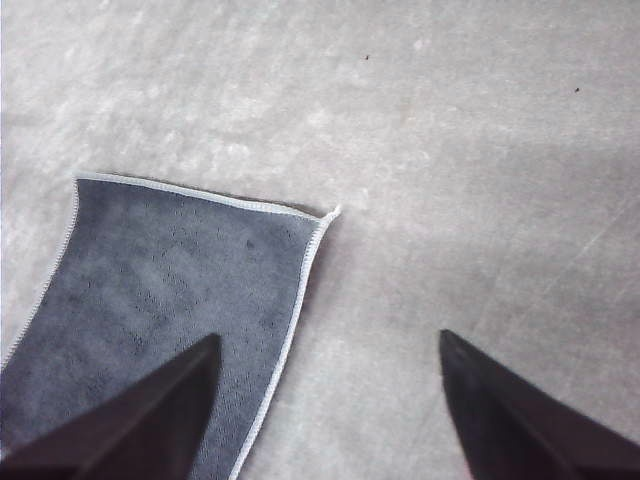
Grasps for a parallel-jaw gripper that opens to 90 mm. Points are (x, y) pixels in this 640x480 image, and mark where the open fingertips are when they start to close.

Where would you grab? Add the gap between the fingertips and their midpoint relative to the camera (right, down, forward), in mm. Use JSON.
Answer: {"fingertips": [[161, 204], [172, 173]], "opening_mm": 28, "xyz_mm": [-132, -41, 371]}

